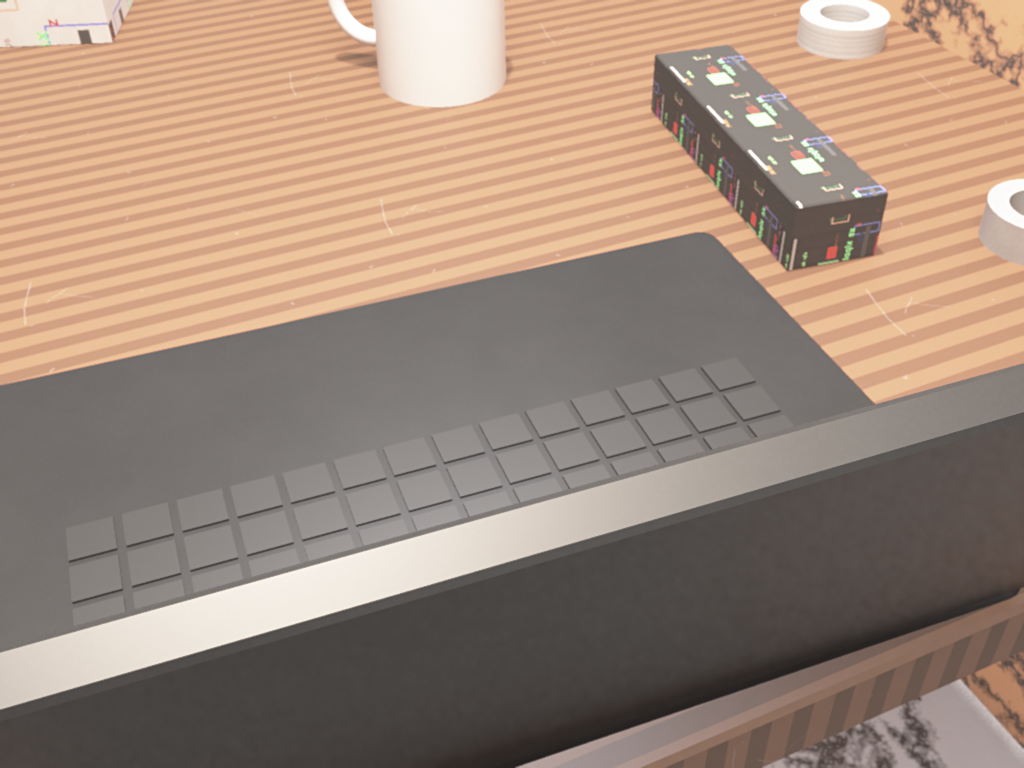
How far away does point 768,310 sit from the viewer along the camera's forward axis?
0.49m

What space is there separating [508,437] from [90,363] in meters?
0.19

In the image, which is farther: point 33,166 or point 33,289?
point 33,166

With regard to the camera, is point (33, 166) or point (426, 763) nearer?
point (426, 763)

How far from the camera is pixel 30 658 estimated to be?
4.79 inches

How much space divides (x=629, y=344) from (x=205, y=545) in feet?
0.62

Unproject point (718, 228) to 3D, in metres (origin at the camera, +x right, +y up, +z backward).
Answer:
(0.103, 0.077, -0.560)

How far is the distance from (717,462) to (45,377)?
0.38m

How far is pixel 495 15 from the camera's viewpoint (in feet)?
2.15

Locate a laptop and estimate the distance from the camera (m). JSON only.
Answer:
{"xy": [493, 589], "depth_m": 0.139}

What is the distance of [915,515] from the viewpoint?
0.19 meters

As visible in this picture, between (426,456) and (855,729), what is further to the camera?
(855,729)

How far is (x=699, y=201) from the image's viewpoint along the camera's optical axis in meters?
0.58

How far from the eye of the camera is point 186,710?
0.14m

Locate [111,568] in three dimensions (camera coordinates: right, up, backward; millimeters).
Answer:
(-134, -62, -377)

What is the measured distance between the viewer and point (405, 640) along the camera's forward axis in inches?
5.81

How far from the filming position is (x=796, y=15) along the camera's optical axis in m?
0.77

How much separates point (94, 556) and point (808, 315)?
0.31 metres
